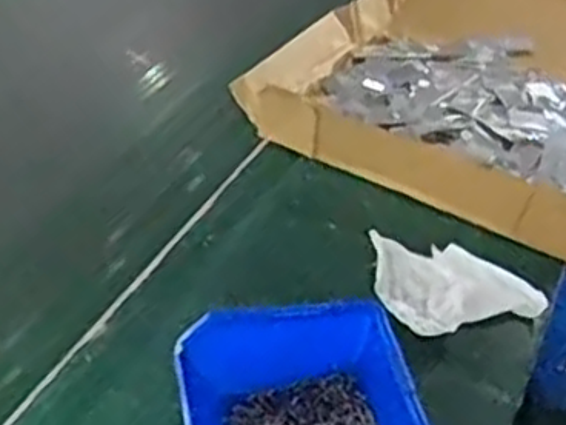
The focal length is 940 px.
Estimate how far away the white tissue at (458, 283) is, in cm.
71.8
